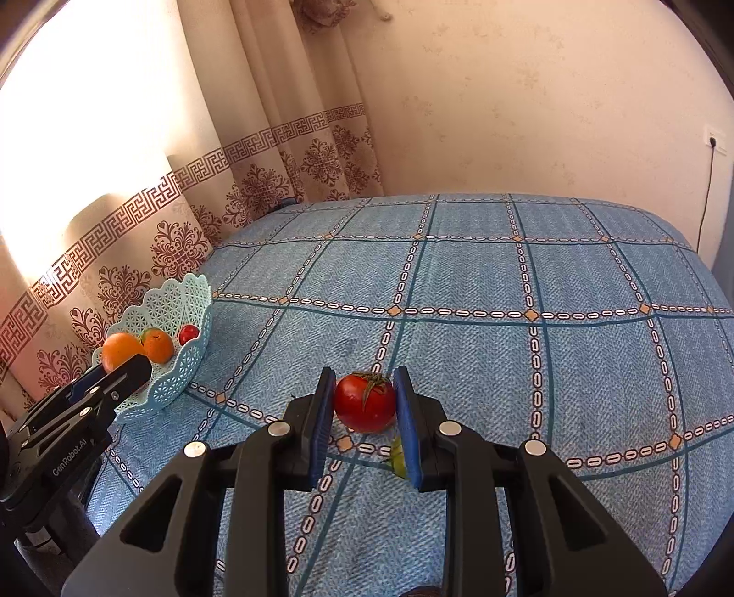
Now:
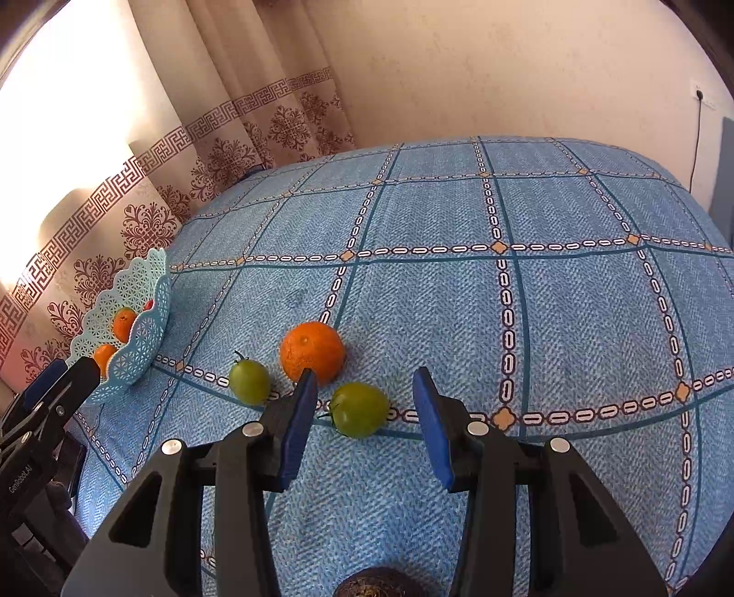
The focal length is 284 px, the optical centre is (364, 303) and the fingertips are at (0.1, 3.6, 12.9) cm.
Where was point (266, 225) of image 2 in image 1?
[310, 267]
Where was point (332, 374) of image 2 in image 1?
[385, 422]
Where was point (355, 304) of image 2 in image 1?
[405, 360]
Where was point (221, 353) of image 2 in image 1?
[269, 393]
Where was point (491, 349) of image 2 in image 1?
[522, 406]
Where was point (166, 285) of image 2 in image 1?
[211, 315]
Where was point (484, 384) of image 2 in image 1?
[516, 436]
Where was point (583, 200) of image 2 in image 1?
[604, 270]
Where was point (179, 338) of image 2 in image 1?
[217, 369]
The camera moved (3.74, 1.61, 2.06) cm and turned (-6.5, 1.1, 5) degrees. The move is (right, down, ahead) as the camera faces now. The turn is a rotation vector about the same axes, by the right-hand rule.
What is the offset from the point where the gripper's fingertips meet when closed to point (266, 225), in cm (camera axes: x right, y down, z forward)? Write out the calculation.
Match in image 1: (310, 267)
Lens distortion: too large to triangulate
Depth ≈ 31.3 cm
Right of the camera ≈ -11.6 cm
Down from the camera ≈ -9.2 cm
Offset = (right, down, depth) − fingertips = (-11.6, -9.2, 31.3) − (0.1, 3.6, 12.9) = (-11.7, -12.8, 18.4) cm
If I closed now, would that point be between the fingertips? no
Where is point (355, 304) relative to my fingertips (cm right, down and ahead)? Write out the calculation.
Match in image 1: (405, 360)
Lens distortion: small
With the camera's turn undone = (405, 360) rotated by (6.5, -1.1, -5) degrees = (402, 324)
Parallax in x = 402 − 355 = 47 px
Pixels from centre = 402 − 364 = 38 px
Depth = (focal length × move right − pixels from centre × move ahead) ÷ parallax = (284 × 3.74 − 38 × 2.06) ÷ 47 = (1062.16 − 78.28) ÷ 47 = 983.88 ÷ 47 = 20.9 cm
Right of the camera = (x − centre x) × depth ÷ focal length = (355 − 364) × 20.9 ÷ 284 = -0.7 cm
Down from the camera = (y − centre y) × depth ÷ focal length = (304 − 303) × 20.9 ÷ 284 = 0.1 cm
Offset = (right, down, depth) − fingertips = (-0.7, 0.1, 20.9) − (0.1, 3.6, 12.9) = (-0.8, -3.5, 8.0) cm
If I closed now, would that point be between the fingertips? no
